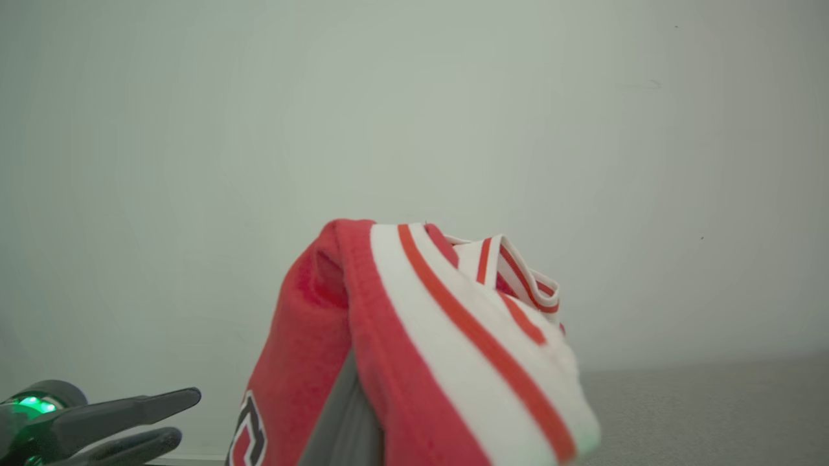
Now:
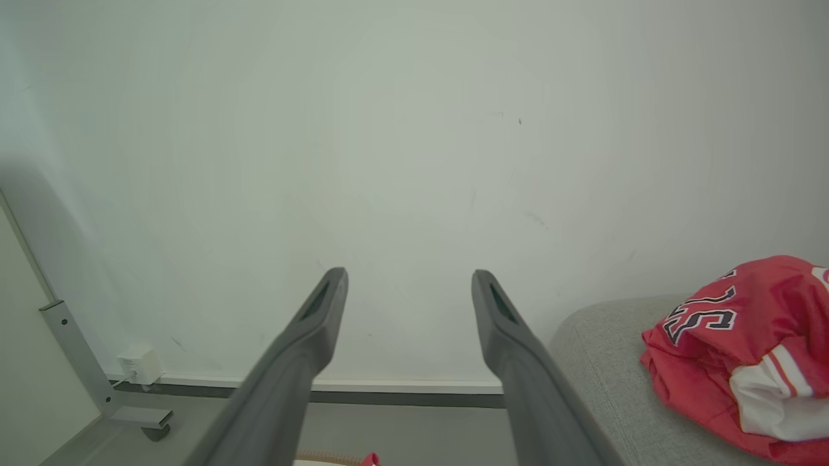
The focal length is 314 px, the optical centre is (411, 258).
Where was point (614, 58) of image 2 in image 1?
[500, 188]
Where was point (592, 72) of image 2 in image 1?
[484, 197]
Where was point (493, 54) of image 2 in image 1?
[409, 176]
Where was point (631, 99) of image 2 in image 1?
[514, 219]
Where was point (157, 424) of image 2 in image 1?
out of view
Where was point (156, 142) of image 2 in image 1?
[93, 209]
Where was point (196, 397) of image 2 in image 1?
out of view
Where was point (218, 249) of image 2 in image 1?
[138, 316]
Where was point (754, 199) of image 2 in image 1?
[611, 299]
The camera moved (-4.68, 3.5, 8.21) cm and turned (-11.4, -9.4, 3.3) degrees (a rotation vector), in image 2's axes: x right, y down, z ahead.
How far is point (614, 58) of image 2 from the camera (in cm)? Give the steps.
Same point in image 1: (500, 188)
Lens distortion: too large to triangulate
Depth by eye ≈ 44.2 cm
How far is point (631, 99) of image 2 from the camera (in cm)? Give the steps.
Same point in image 1: (514, 219)
Lens distortion: too large to triangulate
Depth by eye ≈ 45.7 cm
